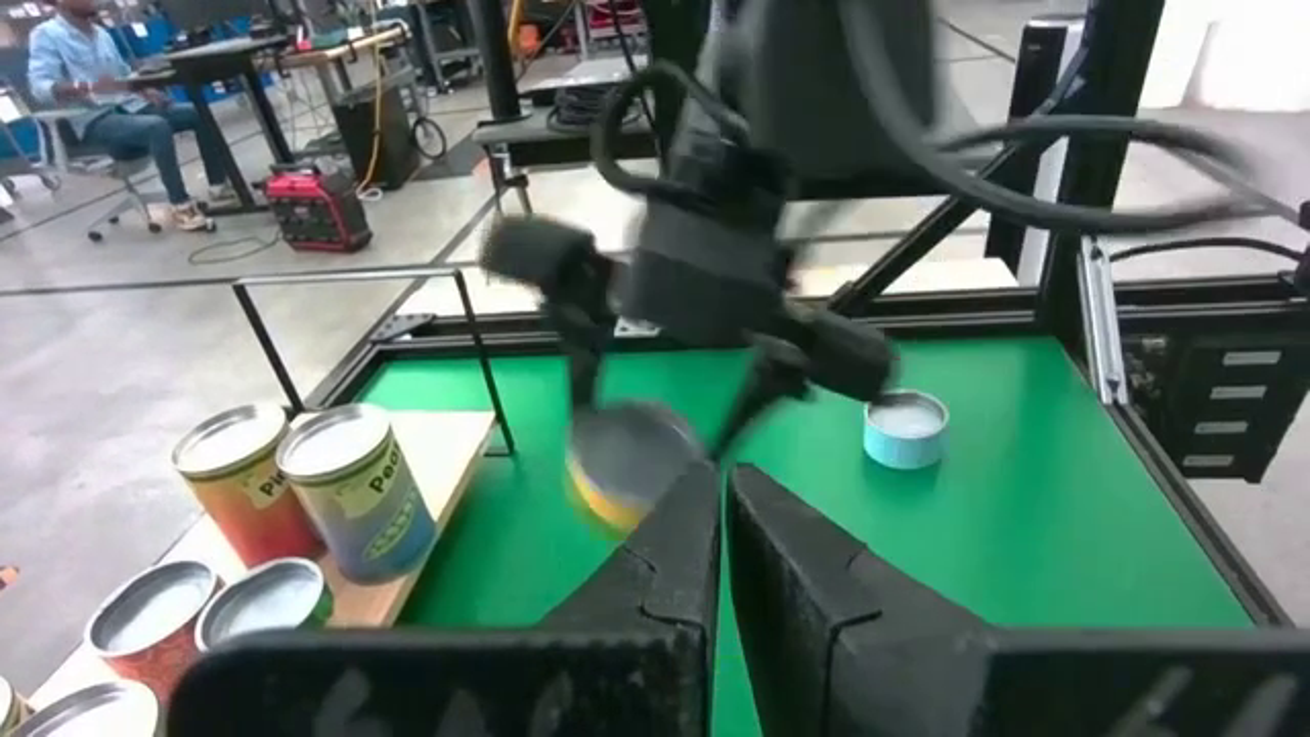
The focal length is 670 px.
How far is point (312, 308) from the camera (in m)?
3.009
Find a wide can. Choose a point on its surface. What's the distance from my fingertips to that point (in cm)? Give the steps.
Where the fingertips would meet: at (722, 491), depth ≈ 11.0 cm
Wide can: at (342, 463), depth ≈ 37.9 cm
Forward = object depth − fingertip depth = 37.9 − 11.0 = 26.9 cm
Right of the fingertips ≈ -19.2 cm
Down from the fingertips ≈ 3.2 cm
Distance = √(forward² + right² + down²) = √(26.9² + (-19.2)² + 3.2²) = 33.2 cm
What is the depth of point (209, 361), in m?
2.680
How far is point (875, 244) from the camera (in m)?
2.918
